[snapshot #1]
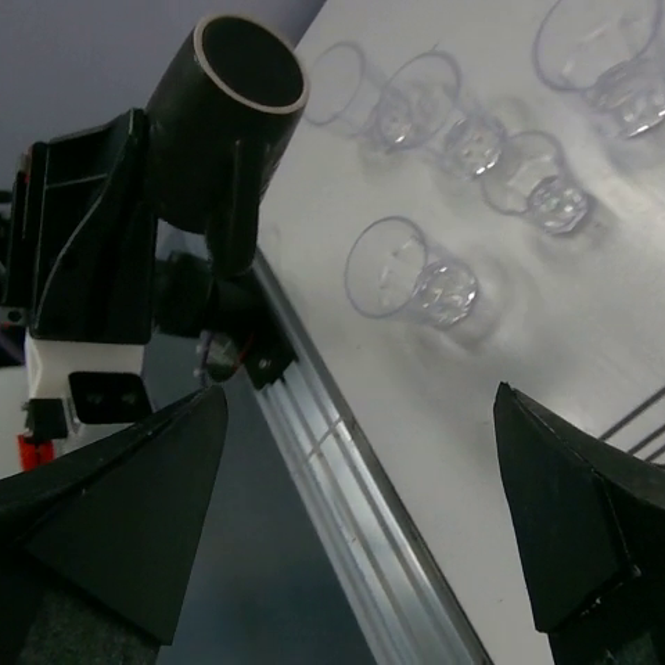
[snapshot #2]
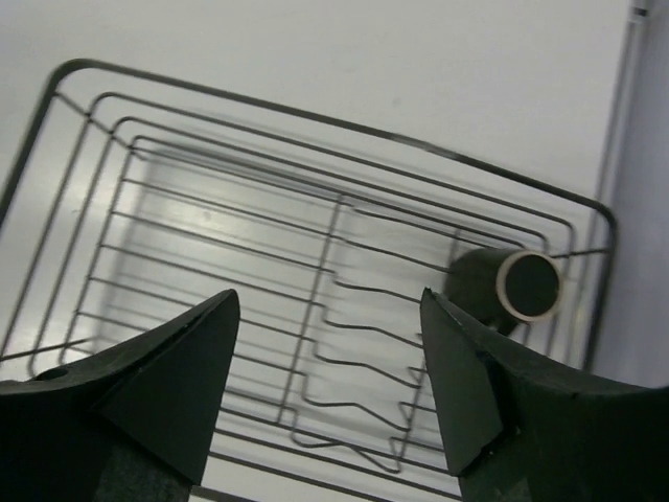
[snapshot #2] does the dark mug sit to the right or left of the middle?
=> right
